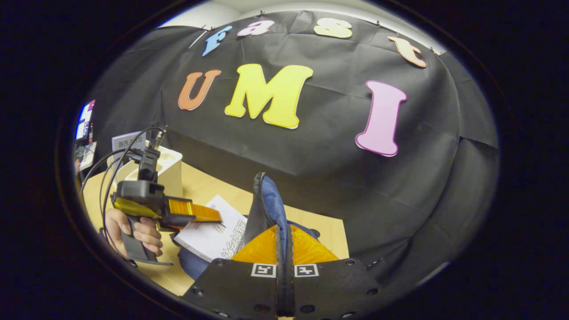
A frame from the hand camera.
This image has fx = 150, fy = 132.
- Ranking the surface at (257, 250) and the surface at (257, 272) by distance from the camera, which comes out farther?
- The surface at (257, 250)
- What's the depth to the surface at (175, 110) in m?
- Around 0.661 metres
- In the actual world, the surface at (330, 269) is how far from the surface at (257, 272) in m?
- Around 0.042 metres
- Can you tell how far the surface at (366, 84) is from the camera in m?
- Around 0.364 metres
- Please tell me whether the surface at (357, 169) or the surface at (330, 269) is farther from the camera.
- The surface at (357, 169)
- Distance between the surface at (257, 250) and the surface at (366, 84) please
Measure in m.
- Around 0.603 metres
